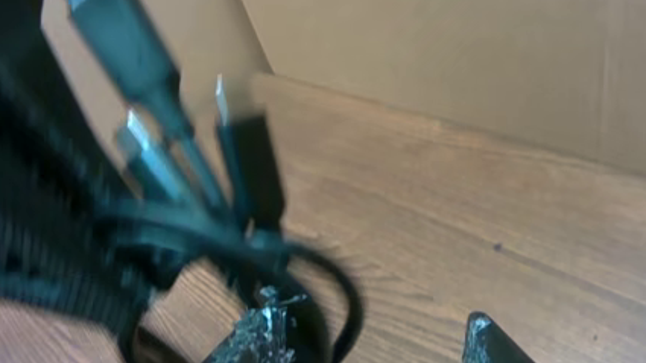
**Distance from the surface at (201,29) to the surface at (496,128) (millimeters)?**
611

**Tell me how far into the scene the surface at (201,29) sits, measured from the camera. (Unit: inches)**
38.4

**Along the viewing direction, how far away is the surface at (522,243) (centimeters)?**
52.5

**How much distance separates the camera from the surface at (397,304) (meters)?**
0.530

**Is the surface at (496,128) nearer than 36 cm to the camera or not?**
no

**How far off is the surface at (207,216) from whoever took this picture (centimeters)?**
10.0

